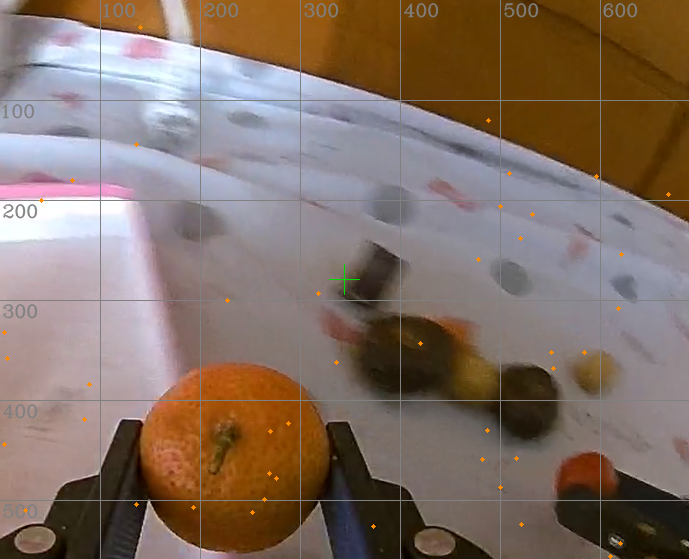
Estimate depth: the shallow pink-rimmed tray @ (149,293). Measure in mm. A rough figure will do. 231
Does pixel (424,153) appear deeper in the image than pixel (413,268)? Yes.
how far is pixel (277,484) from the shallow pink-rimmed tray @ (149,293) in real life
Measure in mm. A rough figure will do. 158
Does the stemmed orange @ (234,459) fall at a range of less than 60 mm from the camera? No.
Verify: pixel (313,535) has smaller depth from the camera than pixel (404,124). Yes.
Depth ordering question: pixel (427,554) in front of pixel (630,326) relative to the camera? Yes.
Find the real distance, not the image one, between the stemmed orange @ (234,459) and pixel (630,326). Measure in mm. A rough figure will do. 398
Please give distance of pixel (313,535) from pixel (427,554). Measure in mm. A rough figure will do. 127
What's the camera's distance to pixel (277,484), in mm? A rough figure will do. 95
